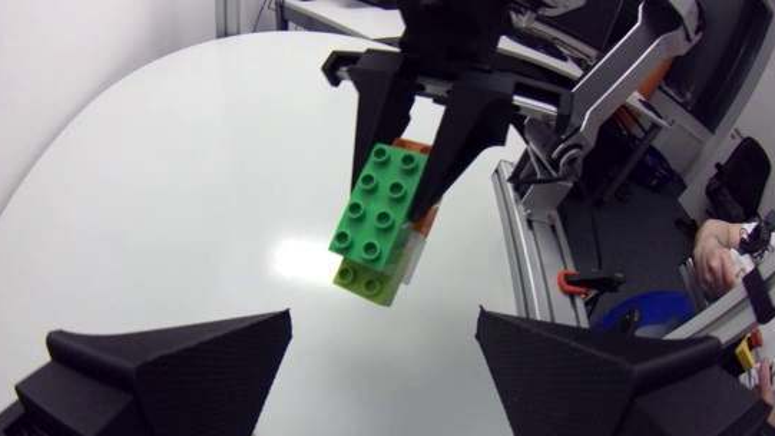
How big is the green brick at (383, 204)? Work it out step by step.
Physical size ≈ 6.1 cm
Edge pixels: (359, 265), (405, 150)
Size in the image = √((405 − 359)² + (265 − 150)²) = 124 px
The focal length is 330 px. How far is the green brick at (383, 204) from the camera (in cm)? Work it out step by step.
Depth = focal length × physical size ÷ size in the image = 330 × 6.1 ÷ 124 = 16.2 cm
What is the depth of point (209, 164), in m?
0.41
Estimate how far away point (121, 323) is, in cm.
25.5
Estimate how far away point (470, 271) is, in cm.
37.9
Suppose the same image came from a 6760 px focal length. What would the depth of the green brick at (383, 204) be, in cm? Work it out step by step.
Depth = focal length × physical size ÷ size in the image = 6760 × 6.1 ÷ 124 = 332.5 cm
